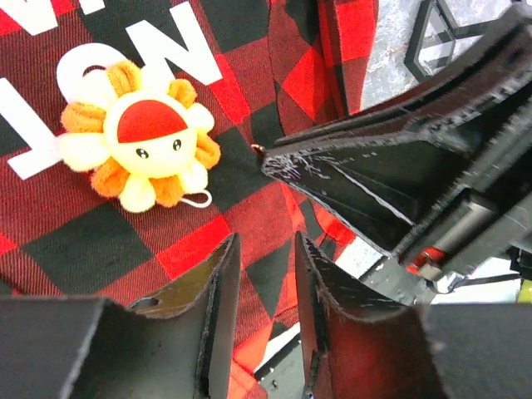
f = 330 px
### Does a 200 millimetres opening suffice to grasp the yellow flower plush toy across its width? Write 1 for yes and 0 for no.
1

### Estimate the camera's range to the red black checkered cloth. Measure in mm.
In camera coordinates, the red black checkered cloth has a depth of 210 millimetres.

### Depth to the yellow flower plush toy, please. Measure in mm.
The estimated depth of the yellow flower plush toy from the camera is 140 millimetres.

